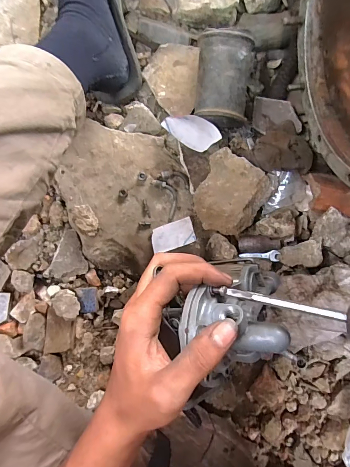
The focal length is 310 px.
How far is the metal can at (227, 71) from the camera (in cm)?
46.7
